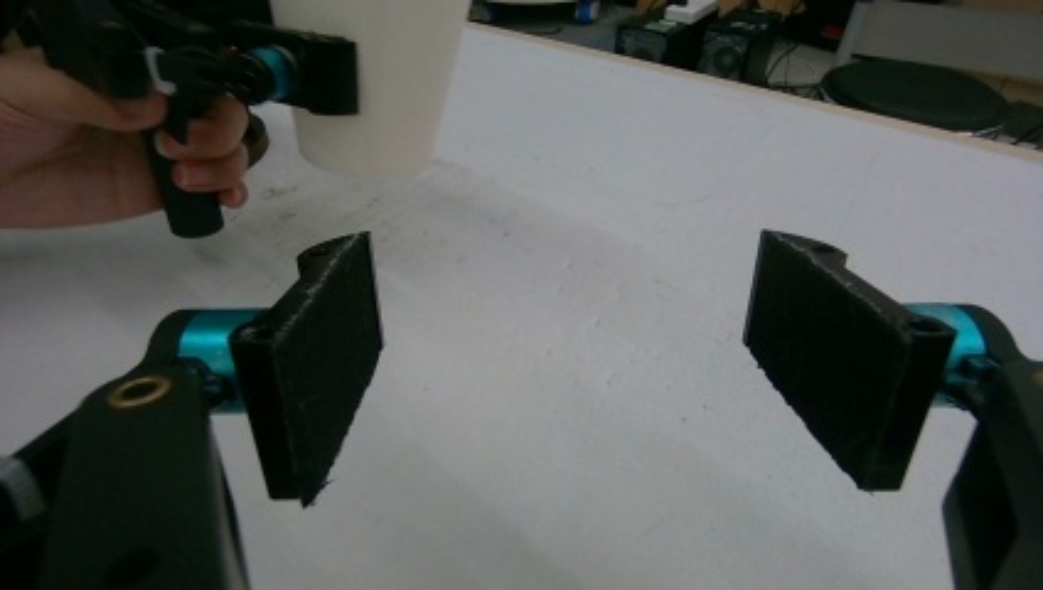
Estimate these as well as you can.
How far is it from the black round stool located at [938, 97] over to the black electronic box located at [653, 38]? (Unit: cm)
81.3
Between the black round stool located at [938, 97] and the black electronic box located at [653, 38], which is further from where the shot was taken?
black electronic box
